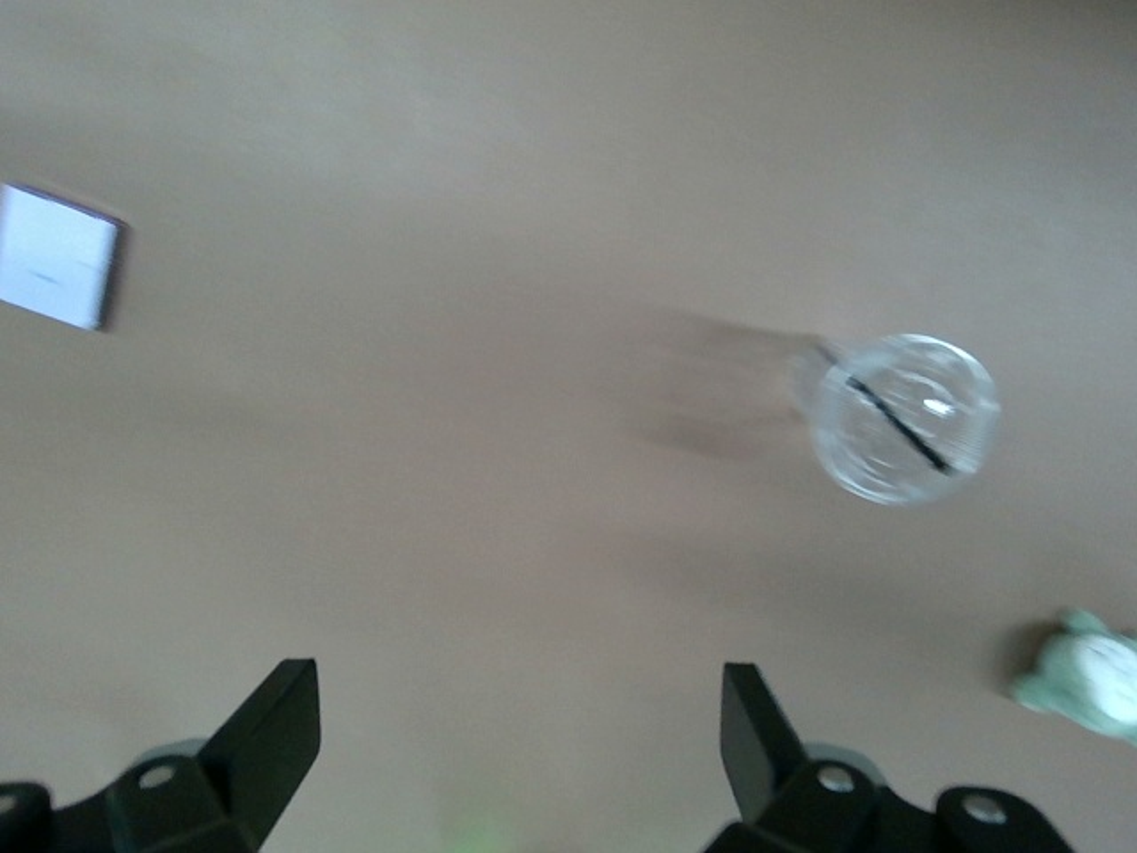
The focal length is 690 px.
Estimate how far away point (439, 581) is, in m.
0.58
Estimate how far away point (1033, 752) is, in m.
0.60
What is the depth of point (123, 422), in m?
0.55
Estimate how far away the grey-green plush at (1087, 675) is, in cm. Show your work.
True size ≈ 7.9 cm
Opposite edges: (1071, 720), (1105, 627)
Size in the image = √((1105 - 1071)² + (720 - 627)²) = 99 px
Depth = focal length × true size / size in the image = 690 × 7.9 / 99 = 55.1 cm
